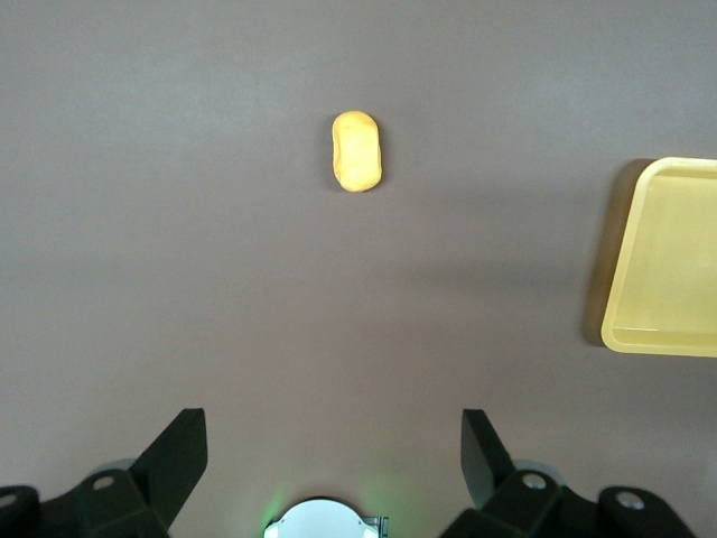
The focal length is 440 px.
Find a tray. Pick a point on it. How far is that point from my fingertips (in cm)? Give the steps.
Where the fingertips would meet: at (334, 438), depth ≈ 16.4 cm
Tray: at (661, 337), depth ≈ 60.5 cm
Ahead = object depth − fingertip depth = 60.5 − 16.4 = 44.1 cm
Right of the fingertips ≈ 43.1 cm
Down from the fingertips ≈ 2.8 cm
Straight-line distance = √(ahead² + right² + down²) = √(44.1² + 43.1² + 2.8²) = 61.7 cm
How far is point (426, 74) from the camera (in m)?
0.52
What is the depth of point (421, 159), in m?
0.54
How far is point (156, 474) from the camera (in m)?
0.12
